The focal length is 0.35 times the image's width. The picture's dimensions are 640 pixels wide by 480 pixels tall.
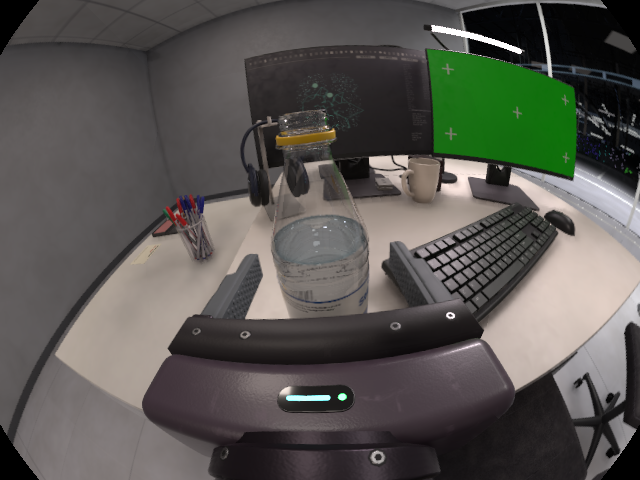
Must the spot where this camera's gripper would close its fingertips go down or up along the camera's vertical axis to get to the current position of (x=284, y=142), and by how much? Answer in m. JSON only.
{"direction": "up", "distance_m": 0.062}

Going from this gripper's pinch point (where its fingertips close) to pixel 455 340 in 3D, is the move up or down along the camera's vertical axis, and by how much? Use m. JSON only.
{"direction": "down", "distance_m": 0.017}

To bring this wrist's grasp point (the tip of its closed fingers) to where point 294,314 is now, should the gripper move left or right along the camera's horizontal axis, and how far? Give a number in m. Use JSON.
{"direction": "left", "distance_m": 0.021}

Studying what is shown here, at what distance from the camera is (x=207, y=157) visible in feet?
9.361

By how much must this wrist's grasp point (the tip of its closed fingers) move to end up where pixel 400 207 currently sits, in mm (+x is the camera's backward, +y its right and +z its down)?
(-319, 181, -89)

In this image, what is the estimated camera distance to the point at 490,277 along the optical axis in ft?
0.738

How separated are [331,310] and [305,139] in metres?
0.098

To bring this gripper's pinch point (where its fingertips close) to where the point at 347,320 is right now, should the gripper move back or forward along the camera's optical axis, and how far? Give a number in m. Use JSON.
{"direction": "back", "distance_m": 0.091}

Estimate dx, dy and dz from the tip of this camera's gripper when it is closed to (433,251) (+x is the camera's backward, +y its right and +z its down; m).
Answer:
(-0.109, 0.149, 0.001)

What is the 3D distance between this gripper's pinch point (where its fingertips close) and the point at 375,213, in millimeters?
334

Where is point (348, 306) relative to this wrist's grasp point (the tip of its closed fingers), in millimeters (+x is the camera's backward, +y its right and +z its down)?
(28, 15, 27)

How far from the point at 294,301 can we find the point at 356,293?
0.039 m

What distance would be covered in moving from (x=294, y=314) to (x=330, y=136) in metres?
0.114

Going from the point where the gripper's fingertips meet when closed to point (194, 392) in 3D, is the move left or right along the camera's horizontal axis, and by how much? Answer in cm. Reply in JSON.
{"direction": "left", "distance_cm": 3.8}

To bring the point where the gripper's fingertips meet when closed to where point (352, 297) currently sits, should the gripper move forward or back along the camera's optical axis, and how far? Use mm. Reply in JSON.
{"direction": "back", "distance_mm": 30}

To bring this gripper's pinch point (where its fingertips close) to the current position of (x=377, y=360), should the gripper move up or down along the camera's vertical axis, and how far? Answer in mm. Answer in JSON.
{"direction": "down", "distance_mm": 19}

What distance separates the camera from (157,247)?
1.846 feet

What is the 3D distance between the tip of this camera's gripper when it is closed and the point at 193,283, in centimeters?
36.7

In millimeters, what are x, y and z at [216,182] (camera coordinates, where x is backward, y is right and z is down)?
(-3067, -1578, -877)

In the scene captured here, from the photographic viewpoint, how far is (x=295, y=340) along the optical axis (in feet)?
0.215
